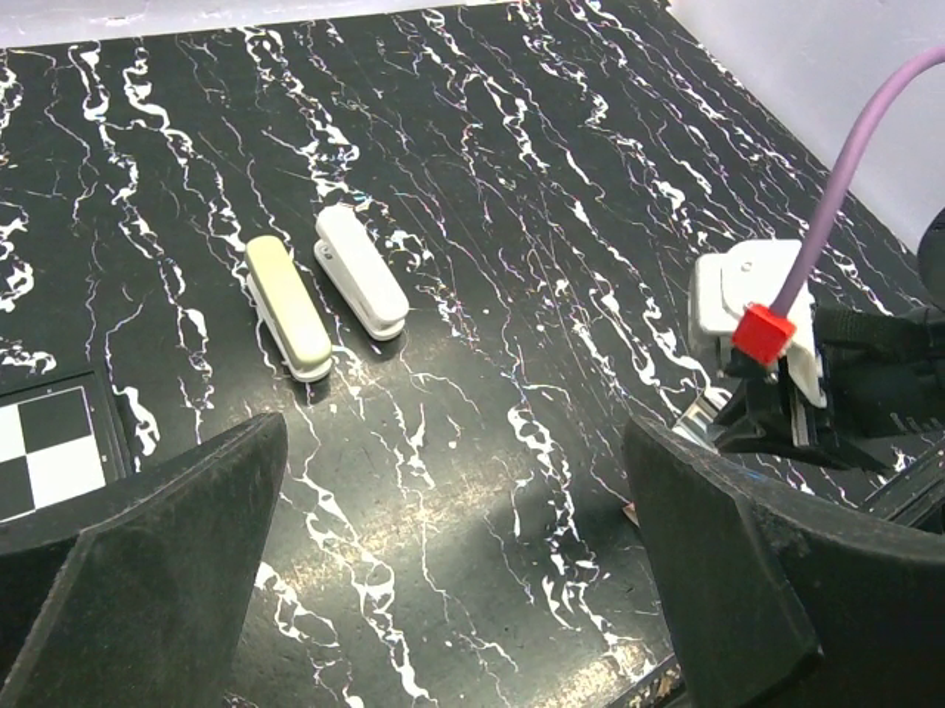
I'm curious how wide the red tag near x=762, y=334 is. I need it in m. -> 0.02 m.
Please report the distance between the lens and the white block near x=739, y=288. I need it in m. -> 0.24 m.
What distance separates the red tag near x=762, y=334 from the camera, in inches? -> 9 in.
